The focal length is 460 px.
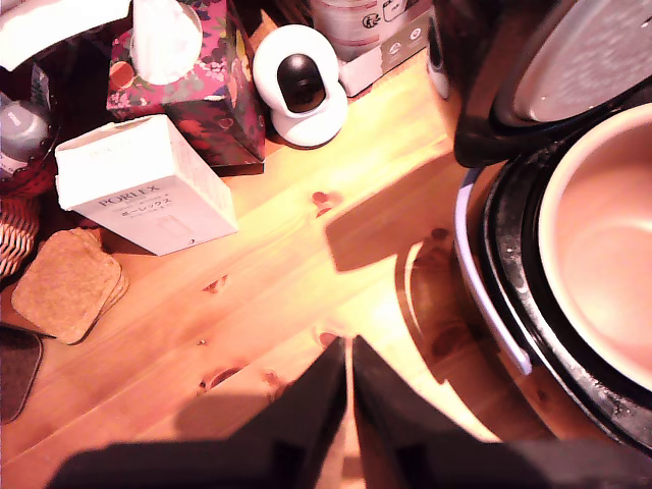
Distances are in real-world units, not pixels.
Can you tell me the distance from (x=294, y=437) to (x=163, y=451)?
0.089 ft

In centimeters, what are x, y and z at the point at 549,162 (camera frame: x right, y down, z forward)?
(13.0, -4.8, 27.5)

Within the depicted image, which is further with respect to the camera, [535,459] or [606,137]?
[606,137]

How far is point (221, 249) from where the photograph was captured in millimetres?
441

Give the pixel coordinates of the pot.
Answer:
(601, 256)

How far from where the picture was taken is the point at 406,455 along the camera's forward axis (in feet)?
0.22

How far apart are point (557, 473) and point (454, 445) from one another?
12mm

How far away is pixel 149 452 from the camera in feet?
0.19

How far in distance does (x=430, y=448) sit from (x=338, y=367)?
55mm

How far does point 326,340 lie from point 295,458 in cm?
34.3

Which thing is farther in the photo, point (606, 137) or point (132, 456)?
point (606, 137)

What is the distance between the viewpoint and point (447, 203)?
1.422ft

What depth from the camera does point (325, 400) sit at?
3.68 inches

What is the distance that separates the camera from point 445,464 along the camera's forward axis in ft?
0.18

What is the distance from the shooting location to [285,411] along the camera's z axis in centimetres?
9.0

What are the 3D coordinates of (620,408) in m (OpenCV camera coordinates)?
(0.148, 0.084, 0.235)

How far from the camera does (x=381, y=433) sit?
0.08 metres
